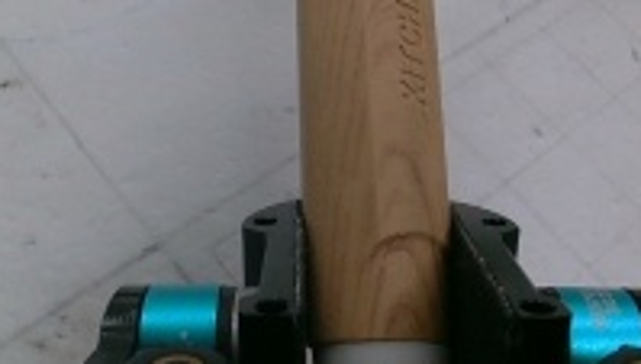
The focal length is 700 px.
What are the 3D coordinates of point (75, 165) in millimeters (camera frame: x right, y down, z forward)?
(-48, -3, 137)

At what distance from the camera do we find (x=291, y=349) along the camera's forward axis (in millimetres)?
72

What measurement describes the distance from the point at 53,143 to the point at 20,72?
0.02 meters

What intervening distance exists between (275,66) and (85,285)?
63mm

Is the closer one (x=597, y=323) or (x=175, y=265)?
(x=597, y=323)

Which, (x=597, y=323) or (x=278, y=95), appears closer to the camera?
(x=597, y=323)

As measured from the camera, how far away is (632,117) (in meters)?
0.17

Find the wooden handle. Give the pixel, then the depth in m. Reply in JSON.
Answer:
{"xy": [368, 88], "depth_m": 0.087}

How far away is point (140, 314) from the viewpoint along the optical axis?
0.08 metres

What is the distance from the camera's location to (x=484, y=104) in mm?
160

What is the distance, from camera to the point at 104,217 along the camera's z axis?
0.13 meters

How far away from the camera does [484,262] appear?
0.08 metres

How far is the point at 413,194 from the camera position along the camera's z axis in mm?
85

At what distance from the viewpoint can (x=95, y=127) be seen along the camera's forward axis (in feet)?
0.47

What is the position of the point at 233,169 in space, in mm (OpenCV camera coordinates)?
(-18, -2, 142)

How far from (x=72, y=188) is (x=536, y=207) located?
0.311 feet

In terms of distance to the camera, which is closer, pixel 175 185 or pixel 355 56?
pixel 355 56

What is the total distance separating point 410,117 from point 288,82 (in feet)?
0.24
